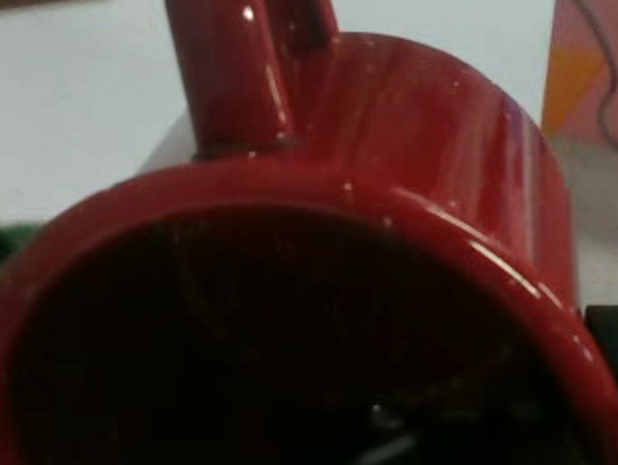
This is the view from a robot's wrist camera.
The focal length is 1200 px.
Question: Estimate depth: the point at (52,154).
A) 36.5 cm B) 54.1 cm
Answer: B

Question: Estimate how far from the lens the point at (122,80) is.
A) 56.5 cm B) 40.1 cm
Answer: A

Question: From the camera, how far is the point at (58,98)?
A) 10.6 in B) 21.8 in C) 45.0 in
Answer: B

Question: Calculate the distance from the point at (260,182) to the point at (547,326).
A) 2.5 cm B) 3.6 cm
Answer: B

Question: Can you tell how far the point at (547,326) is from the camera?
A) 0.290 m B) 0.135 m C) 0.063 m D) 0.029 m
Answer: B

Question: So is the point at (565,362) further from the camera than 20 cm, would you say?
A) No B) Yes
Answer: A

